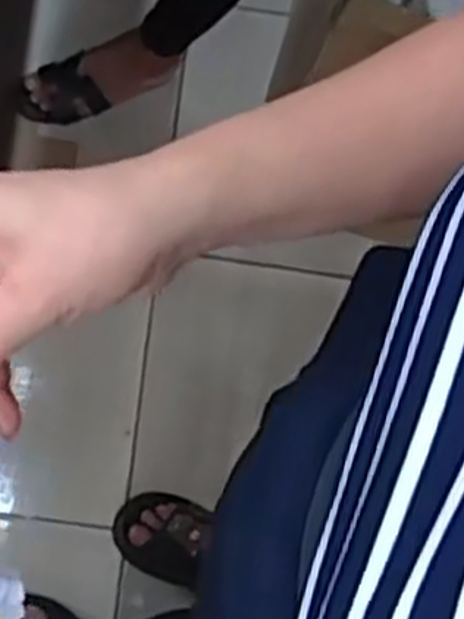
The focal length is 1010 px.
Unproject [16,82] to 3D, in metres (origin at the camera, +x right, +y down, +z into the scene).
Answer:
(-0.328, -0.343, 1.538)

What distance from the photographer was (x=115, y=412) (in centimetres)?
134.0

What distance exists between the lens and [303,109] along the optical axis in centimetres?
39.3

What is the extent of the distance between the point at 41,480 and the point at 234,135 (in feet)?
3.317

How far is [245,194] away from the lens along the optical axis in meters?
0.369

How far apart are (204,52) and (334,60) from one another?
39.1cm

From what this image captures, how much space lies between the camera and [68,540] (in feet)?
4.328

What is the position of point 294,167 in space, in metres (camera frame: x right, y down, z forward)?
(0.022, -0.051, 0.377)

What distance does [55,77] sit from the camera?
145.5 centimetres

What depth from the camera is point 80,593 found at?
1311mm

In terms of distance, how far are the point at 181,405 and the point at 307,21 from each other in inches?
20.61

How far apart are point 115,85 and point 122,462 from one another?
535 mm

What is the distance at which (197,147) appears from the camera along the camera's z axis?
0.370 m

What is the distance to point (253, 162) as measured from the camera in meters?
0.373

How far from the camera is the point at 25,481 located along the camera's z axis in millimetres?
1309

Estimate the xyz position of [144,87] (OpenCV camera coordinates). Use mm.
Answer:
(-128, -317, 1473)
